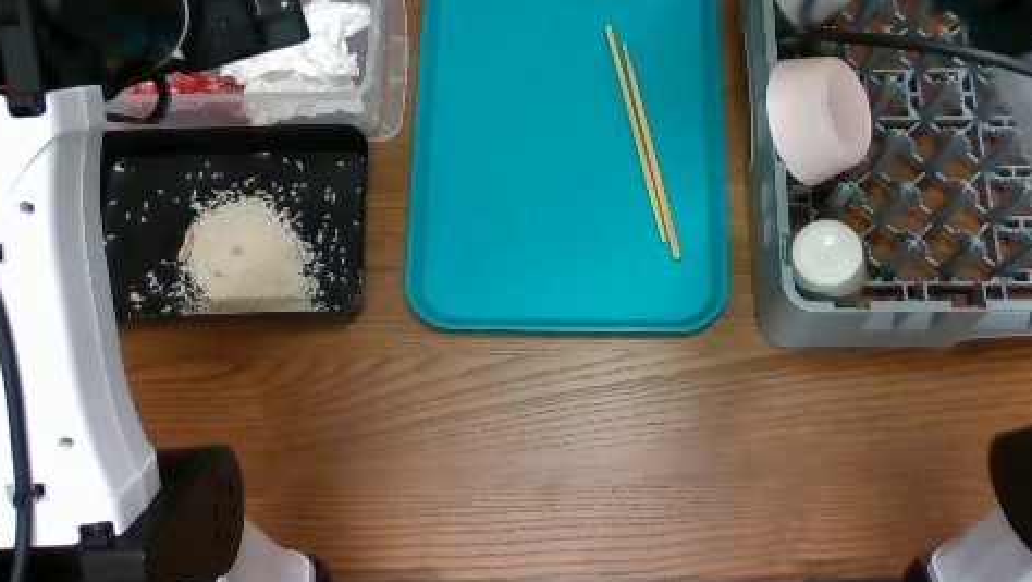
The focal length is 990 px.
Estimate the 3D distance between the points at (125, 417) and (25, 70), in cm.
15.0
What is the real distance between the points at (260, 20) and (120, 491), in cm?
25.7
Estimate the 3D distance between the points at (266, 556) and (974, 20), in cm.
49.8
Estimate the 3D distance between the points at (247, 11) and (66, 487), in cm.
25.6
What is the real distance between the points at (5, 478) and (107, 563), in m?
0.051
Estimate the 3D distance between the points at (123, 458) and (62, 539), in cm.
3.6
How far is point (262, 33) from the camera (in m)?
0.534
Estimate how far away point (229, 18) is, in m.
0.525
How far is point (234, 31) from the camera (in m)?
0.526
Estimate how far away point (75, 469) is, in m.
0.382
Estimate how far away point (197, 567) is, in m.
0.438
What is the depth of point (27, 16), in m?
0.349
